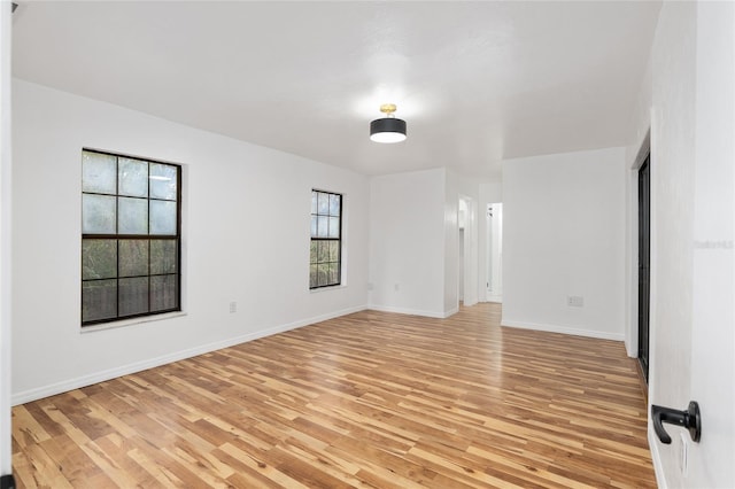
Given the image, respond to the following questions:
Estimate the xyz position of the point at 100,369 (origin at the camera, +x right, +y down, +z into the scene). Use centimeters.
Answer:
(-244, 114, 344)

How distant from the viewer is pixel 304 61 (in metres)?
2.65

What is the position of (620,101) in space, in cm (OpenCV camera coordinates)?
(224, -127, 333)

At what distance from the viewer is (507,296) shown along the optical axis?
5738 mm

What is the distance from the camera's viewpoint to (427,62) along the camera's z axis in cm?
262

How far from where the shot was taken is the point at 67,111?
3.23 metres

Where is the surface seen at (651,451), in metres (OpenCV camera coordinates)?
(1.69, 1.24, 2.24)

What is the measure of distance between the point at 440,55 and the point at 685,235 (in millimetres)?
1784

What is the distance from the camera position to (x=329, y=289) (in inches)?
246

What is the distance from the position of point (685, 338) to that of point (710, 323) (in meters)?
0.91

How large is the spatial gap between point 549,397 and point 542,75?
254 cm

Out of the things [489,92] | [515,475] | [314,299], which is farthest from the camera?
[314,299]

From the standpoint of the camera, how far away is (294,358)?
4090 mm

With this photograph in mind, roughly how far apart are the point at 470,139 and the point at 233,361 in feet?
12.2

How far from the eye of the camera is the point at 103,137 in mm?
3473

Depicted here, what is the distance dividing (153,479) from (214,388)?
126 cm

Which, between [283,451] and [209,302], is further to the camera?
[209,302]

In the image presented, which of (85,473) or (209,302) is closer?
(85,473)

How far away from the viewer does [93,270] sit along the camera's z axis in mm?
3549

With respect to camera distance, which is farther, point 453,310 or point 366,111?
point 453,310

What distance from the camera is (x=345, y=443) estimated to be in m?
2.38

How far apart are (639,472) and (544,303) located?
356 cm

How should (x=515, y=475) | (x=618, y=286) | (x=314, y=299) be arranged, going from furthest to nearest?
(x=314, y=299) > (x=618, y=286) > (x=515, y=475)
